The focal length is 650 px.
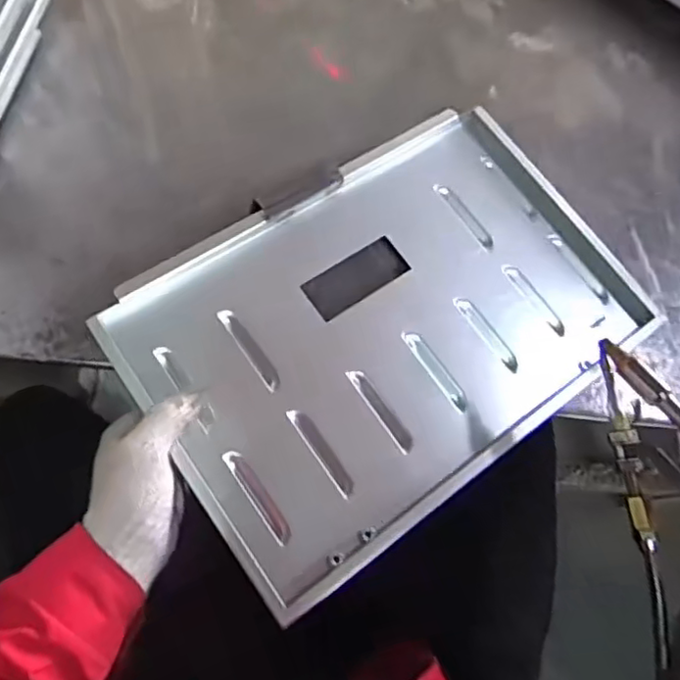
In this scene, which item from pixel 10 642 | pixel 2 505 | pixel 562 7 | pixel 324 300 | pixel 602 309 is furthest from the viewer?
pixel 562 7

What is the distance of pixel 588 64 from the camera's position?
709 millimetres

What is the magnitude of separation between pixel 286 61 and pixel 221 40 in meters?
0.073

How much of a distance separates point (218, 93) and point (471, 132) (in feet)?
0.824

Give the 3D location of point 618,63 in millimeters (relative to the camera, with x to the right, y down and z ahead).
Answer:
(306, -306, 724)

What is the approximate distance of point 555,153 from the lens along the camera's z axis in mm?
654

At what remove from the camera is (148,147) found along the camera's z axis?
591mm

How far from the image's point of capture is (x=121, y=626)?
1.411 feet

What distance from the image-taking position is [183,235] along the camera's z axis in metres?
0.573

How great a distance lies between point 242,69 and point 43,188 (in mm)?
231

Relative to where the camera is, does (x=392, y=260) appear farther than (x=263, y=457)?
Yes

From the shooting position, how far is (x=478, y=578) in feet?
2.119

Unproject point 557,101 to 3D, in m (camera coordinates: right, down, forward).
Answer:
(0.223, -0.247, 0.675)

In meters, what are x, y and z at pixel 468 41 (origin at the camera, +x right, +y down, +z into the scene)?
(0.138, -0.321, 0.697)

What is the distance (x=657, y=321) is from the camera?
0.604 meters

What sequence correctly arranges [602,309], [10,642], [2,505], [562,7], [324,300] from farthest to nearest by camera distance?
1. [562,7]
2. [2,505]
3. [602,309]
4. [324,300]
5. [10,642]

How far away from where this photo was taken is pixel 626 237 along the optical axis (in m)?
0.642

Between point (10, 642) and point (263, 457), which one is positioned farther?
point (263, 457)

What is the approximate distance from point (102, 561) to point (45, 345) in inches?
7.44

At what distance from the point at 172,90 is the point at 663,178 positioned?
492 mm

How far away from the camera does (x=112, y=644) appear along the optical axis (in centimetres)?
42.9

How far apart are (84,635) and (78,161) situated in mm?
402

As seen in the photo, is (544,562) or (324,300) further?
(544,562)
